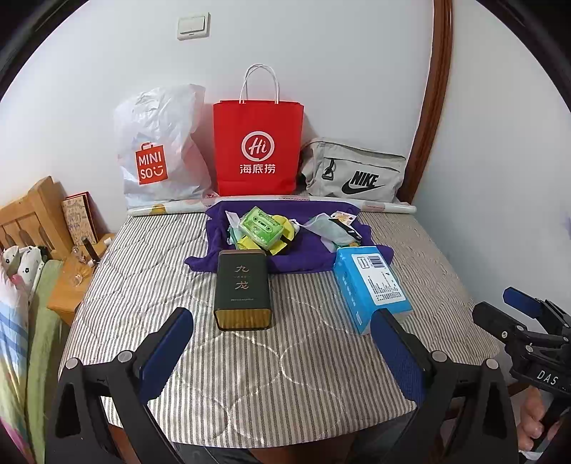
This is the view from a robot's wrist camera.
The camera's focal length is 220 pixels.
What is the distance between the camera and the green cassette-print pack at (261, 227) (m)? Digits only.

0.404

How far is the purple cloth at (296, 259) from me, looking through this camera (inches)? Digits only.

15.8

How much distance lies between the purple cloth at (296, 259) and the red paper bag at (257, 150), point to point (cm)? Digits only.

32.0

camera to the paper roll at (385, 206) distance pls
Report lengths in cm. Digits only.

62.5

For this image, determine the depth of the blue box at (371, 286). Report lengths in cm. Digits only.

33.3

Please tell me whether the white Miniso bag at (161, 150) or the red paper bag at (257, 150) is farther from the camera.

red paper bag

